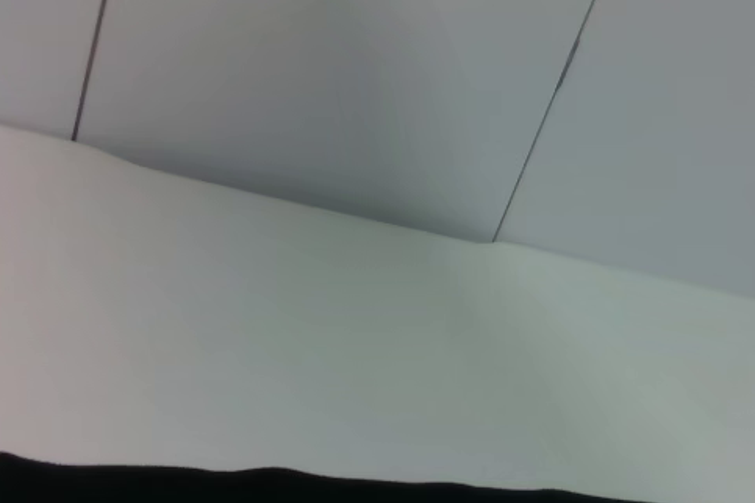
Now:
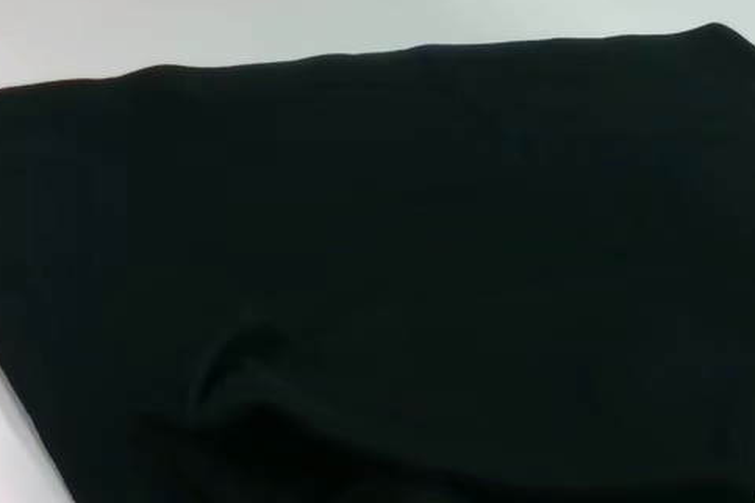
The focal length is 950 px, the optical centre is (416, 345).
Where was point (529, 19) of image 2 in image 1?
[663, 479]
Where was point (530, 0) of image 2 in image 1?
[668, 456]
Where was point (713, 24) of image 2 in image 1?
out of view
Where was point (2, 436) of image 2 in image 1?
out of view
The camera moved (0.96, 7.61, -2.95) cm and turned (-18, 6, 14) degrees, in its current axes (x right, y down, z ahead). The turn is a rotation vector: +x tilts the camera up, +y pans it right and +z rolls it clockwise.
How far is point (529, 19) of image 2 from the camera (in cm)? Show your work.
In image 1: (663, 479)
Lens distortion: small
Corrected for the turn = (663, 479) rotated by (18, -6, -14) degrees = (550, 129)
Shift in y = 129 − 19 = 110 px
Pixels from centre = 129 − 345 = -216 px
Depth = (focal length × move down − pixels from centre × move ahead) / shift = (950 × 7.61 − (-216) × (-2.95)) / 110 = (7229.5 − 637.2) / 110 = 6592.3 / 110 = 59.9 cm
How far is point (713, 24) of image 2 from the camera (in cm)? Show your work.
In image 1: out of view, so can't triangulate
Depth by eye ≈ 64.5 cm
